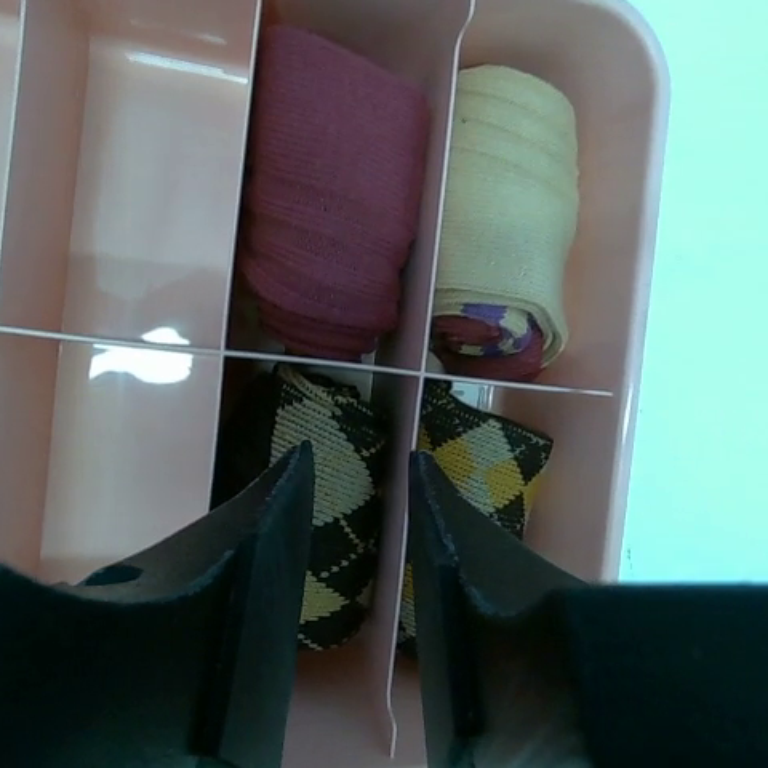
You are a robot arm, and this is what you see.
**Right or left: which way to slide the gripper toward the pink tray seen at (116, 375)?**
left

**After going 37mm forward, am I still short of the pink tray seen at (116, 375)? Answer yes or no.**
yes

